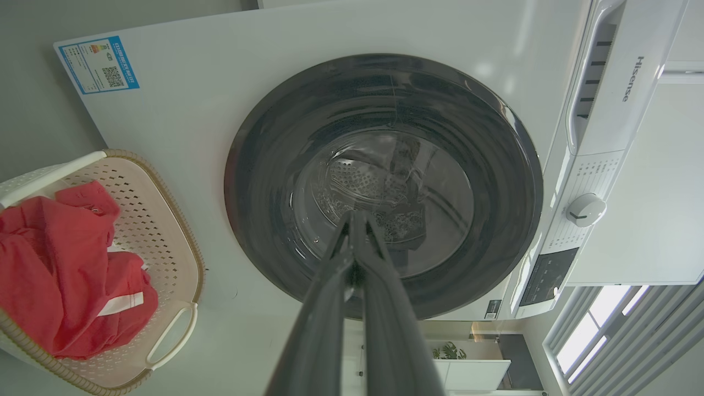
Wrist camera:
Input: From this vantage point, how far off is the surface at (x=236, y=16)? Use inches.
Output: The surface at (x=236, y=16) has a depth from the camera of 12.8 inches.
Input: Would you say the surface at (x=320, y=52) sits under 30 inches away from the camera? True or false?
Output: True
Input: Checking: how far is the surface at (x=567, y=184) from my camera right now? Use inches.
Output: The surface at (x=567, y=184) has a depth from the camera of 16.5 inches.
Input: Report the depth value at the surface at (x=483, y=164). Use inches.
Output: From where the picture was taken, the surface at (x=483, y=164) is about 14.3 inches away.
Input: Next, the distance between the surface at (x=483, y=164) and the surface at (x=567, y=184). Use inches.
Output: The straight-line distance between the surface at (x=483, y=164) and the surface at (x=567, y=184) is 6.9 inches.
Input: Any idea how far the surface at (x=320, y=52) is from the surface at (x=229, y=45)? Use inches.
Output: The vector from the surface at (x=320, y=52) to the surface at (x=229, y=45) has a length of 4.8 inches.
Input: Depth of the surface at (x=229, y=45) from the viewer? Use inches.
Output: By my estimate, the surface at (x=229, y=45) is 13.4 inches from the camera.
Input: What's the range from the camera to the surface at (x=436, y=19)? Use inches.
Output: The estimated depth of the surface at (x=436, y=19) from the camera is 11.9 inches.
